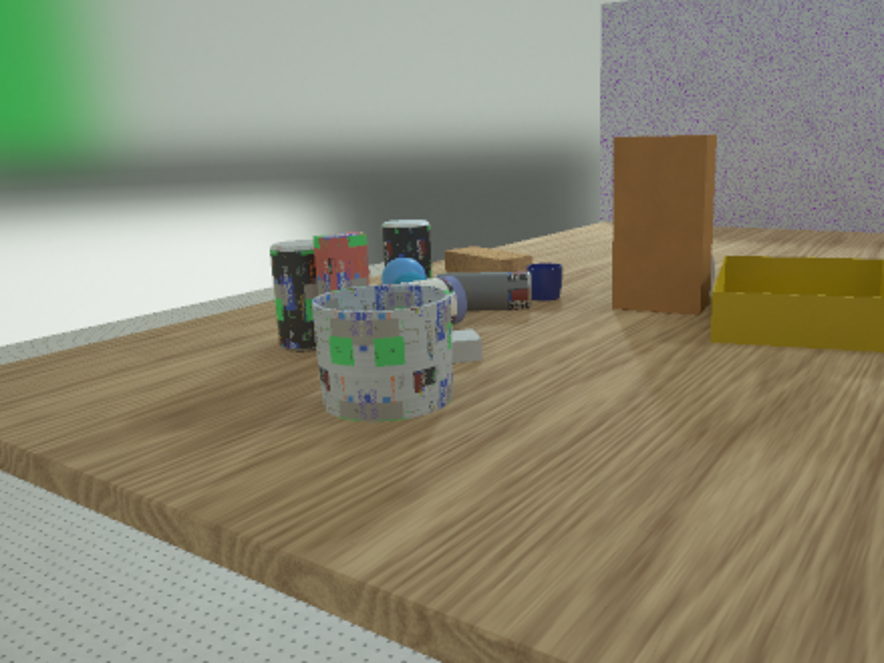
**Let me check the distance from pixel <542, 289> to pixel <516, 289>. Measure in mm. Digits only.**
84

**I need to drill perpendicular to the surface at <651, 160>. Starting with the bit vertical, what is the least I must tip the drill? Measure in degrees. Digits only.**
90

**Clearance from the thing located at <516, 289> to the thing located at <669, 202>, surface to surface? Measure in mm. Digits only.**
111

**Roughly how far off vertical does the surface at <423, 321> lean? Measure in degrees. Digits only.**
0

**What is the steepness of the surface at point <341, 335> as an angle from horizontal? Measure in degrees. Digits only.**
89

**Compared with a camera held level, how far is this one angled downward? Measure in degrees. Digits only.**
14

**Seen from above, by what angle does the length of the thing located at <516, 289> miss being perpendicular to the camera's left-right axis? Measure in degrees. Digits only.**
85

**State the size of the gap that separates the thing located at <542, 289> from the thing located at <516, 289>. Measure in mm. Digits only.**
26

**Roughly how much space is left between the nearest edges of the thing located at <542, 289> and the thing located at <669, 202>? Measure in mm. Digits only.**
90

